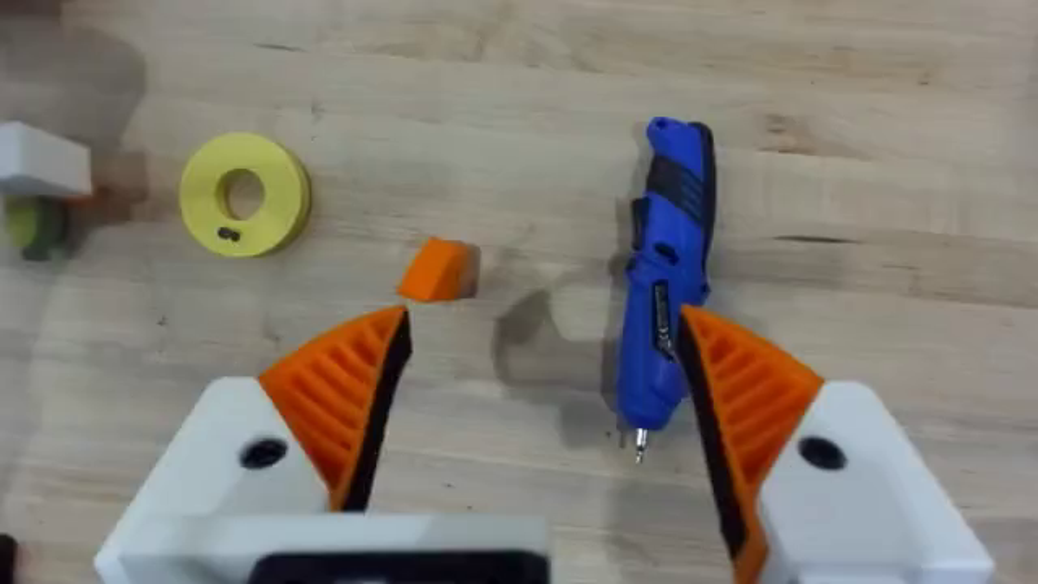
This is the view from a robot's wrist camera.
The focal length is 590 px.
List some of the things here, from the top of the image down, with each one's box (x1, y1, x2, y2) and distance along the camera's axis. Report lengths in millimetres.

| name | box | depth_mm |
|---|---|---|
| blue electric screwdriver | [618, 117, 717, 462] | 375 |
| yellow tape roll | [180, 133, 310, 258] | 413 |
| green round object | [5, 196, 68, 261] | 428 |
| orange block | [397, 237, 478, 302] | 348 |

